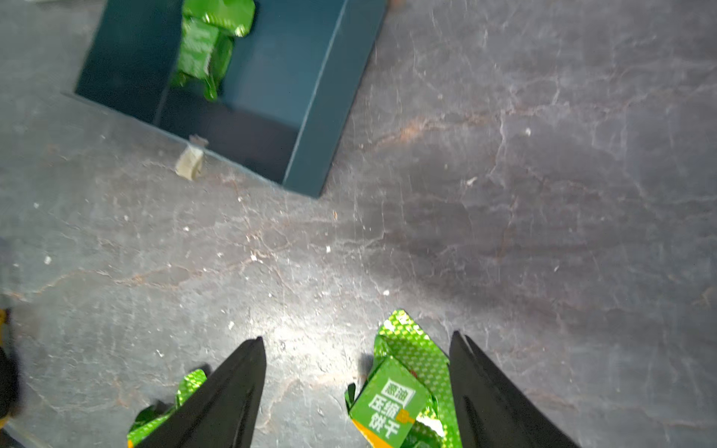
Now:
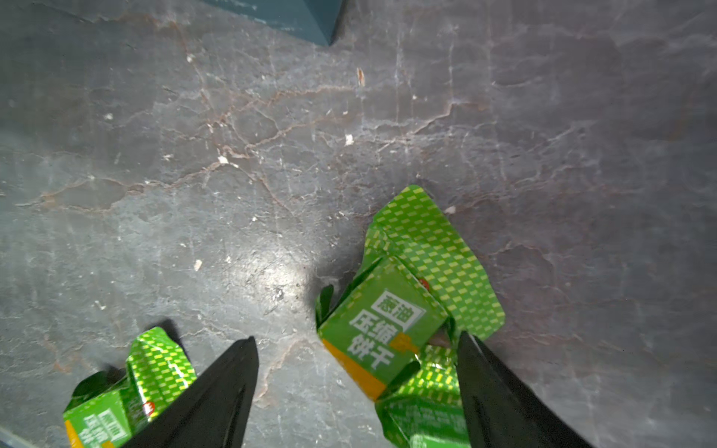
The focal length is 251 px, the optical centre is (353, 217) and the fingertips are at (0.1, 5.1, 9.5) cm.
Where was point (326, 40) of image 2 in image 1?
[316, 195]
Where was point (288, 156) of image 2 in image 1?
[292, 257]
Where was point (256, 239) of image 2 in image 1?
[270, 308]
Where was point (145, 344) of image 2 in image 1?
[189, 382]
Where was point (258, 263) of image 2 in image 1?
[270, 324]
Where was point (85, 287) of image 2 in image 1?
[151, 340]
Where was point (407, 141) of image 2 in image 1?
[360, 251]
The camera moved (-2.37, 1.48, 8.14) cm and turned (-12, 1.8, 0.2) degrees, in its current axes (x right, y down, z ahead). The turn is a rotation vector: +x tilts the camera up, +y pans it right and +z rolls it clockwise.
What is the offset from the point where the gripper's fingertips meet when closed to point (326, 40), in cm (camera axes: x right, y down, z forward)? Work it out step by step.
Match in image 1: (316, 195)
Lens distortion: small, but non-square pixels can throw off triangulation
Estimated depth ~ 10.4 cm
Right of the camera ~ -1.1 cm
Down from the camera ~ -6.8 cm
From the fingertips = (right, down, depth) - fingertips = (-1.1, -6.8, 10.4) - (0.1, 5.1, 9.5) = (-1.2, -11.9, 0.9) cm
Between the fingers? no
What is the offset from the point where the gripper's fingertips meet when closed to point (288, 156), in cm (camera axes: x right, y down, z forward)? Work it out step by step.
Match in image 1: (292, 257)
Lens distortion: small, but non-square pixels can throw off triangulation
Estimated depth ~ 11.9 cm
Right of the camera ~ -3.1 cm
Down from the camera ~ -2.7 cm
From the fingertips = (right, down, depth) - fingertips = (-3.1, -2.7, 11.9) - (0.1, 5.1, 9.5) = (-3.2, -7.8, 2.4) cm
Between the fingers? no
